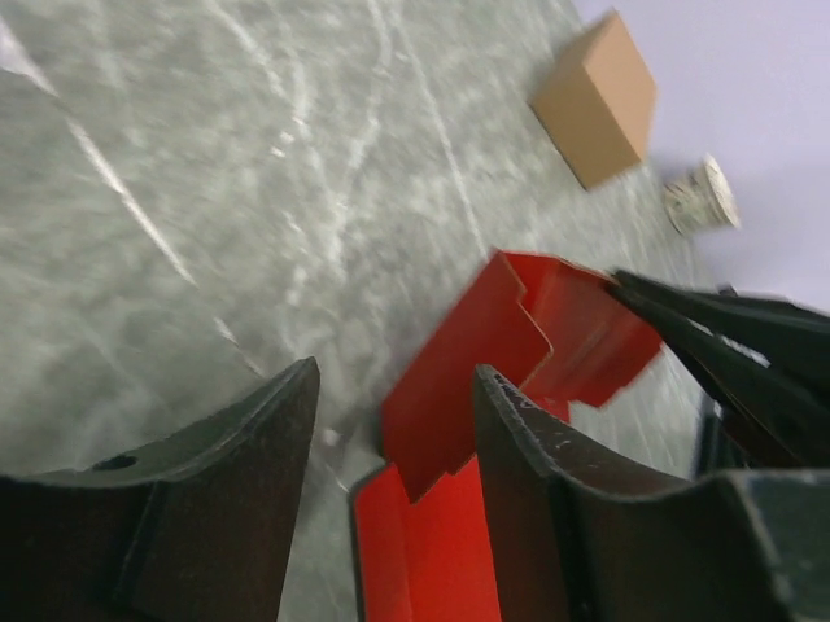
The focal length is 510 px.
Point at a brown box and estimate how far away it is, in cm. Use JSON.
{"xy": [594, 100], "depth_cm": 38.6}
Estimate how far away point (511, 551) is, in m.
0.091
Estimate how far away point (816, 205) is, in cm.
59.9
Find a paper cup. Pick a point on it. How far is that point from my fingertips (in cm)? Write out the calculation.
Where the fingertips would meet: at (393, 374), depth ≈ 14.9 cm
Paper cup: at (698, 201), depth ≈ 57.1 cm
Ahead = object depth - fingertip depth = 57.1 - 14.9 = 42.2 cm
Right of the fingertips ≈ 32.9 cm
Down from the fingertips ≈ -14.6 cm
Straight-line distance = √(ahead² + right² + down²) = √(42.2² + 32.9² + (-14.6)²) = 55.5 cm
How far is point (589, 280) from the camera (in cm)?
19.6
